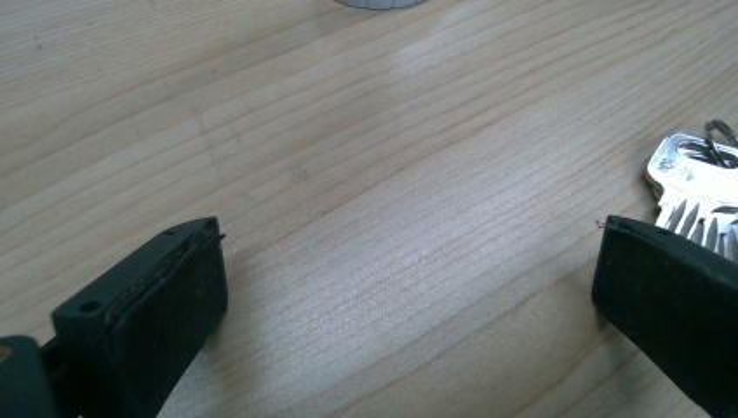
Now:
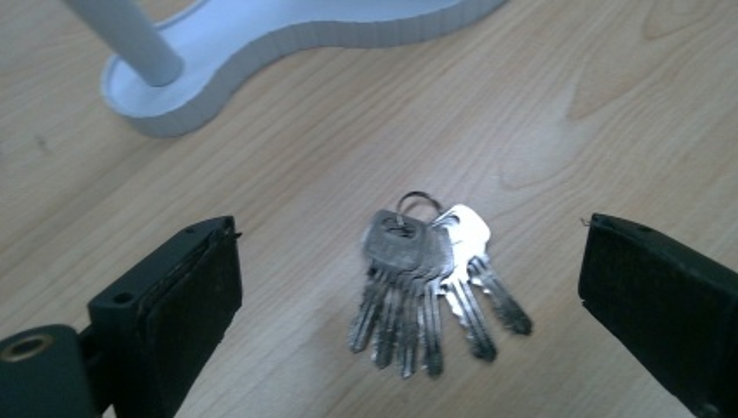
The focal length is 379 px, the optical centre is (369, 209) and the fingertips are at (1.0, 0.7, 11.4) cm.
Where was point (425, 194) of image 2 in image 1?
[725, 129]
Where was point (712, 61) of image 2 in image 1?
out of view
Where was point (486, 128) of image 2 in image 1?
out of view
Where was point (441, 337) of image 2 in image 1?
out of view
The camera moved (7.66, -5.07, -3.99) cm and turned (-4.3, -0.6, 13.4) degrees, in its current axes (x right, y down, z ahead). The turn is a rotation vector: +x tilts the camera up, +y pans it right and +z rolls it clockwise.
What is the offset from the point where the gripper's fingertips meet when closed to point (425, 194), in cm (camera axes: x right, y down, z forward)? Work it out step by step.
Same point in image 1: (725, 129)
Lens distortion: small
With the camera's turn undone = (725, 129) rotated by (4.3, 0.6, -13.4) degrees = (710, 13)
Parallax in x = 710 - 425 = 285 px
Pixels from centre = 710 - 369 = 341 px
Depth = (focal length · move right - pixels from centre · move ahead) / parallax = (379 · 7.66 - 341 · (-3.99)) / 285 = (2903.14 - (-1360.59)) / 285 = 4263.73 / 285 = 15.0 cm
Right of the camera = (x - centre x) · depth / focal length = (425 - 369) · 15.0 / 379 = 2.2 cm
Down from the camera = (y - centre y) · depth / focal length = (194 - 209) · 15.0 / 379 = -0.6 cm
Offset = (right, down, depth) - fingertips = (2.2, -0.6, 15.0) - (1.0, 0.7, 11.4) = (1.2, -1.3, 3.6) cm
Between the fingers? no
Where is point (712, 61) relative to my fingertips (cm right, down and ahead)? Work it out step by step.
Same point in image 1: out of view, so can't triangulate
Depth by eye ≈ 15.9 cm
Right of the camera = (x - centre x) · depth / focal length = (712 - 369) · 15.9 / 379 = 14.4 cm
Down from the camera = (y - centre y) · depth / focal length = (61 - 209) · 15.9 / 379 = -6.2 cm
Offset = (right, down, depth) - fingertips = (14.4, -6.2, 15.9) - (1.0, 0.7, 11.4) = (13.4, -6.9, 4.5) cm
Between the fingers? no
